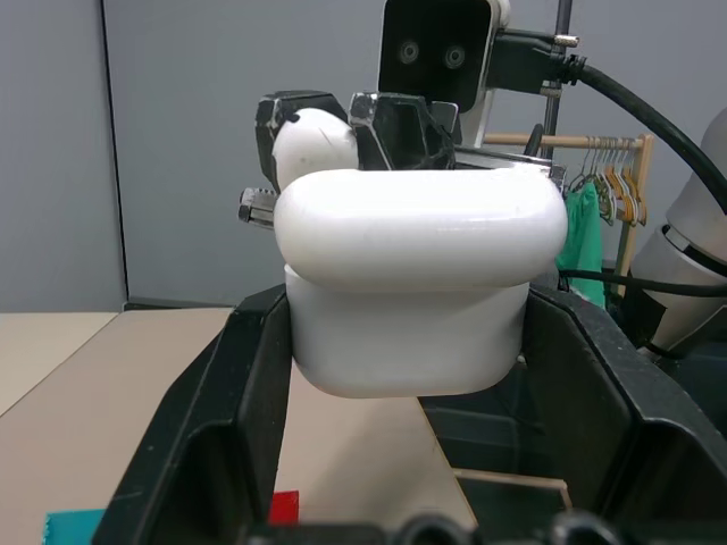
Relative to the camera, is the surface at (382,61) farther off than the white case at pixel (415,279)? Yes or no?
yes

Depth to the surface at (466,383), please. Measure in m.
0.092

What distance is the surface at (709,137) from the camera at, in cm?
25.7

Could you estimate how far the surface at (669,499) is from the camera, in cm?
6.0

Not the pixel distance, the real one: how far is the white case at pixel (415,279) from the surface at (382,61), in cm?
13.0

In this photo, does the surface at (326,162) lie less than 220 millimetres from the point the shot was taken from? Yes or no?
yes

